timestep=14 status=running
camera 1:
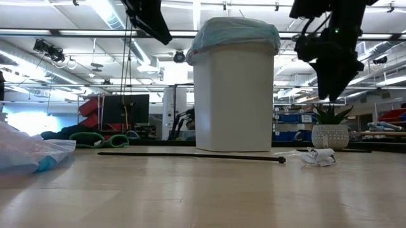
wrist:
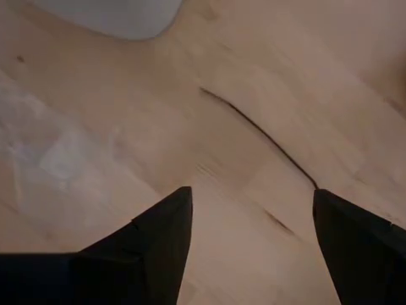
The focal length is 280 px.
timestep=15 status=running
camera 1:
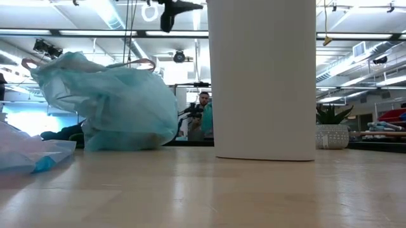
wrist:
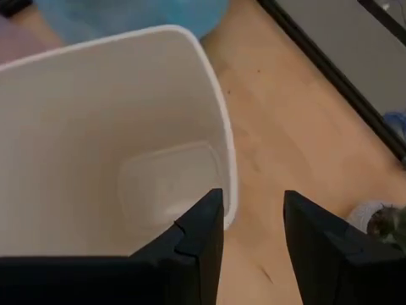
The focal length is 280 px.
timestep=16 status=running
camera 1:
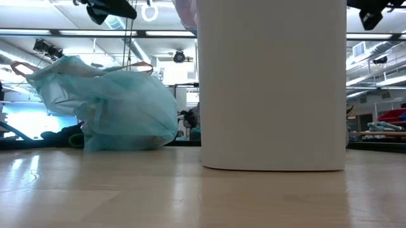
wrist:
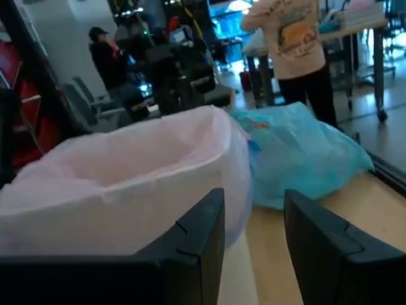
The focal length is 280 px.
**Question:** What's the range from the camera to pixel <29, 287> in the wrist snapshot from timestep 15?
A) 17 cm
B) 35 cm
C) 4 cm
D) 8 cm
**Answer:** C

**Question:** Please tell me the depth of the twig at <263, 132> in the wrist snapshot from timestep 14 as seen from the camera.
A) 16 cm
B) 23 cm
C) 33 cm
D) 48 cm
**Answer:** B

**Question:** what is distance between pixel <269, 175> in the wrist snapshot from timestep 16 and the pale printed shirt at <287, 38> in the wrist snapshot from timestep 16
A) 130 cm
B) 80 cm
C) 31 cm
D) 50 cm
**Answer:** A

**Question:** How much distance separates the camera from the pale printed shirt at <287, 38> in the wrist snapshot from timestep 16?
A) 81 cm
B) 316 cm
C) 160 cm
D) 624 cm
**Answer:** C

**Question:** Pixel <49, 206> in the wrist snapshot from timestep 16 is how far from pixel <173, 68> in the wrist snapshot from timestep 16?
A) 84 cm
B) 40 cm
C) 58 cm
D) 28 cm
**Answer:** B

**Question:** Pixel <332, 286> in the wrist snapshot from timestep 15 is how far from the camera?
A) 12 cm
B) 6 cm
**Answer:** B

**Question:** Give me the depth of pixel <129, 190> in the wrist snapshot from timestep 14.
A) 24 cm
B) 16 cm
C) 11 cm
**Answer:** A

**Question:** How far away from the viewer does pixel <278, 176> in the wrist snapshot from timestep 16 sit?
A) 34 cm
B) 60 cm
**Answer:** B

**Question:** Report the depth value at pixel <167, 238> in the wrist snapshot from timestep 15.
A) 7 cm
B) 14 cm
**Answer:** A

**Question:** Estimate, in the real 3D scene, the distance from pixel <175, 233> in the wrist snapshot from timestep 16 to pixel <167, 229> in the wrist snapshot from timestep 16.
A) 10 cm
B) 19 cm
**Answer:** B

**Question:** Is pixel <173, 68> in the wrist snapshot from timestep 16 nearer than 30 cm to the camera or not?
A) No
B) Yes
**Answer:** A

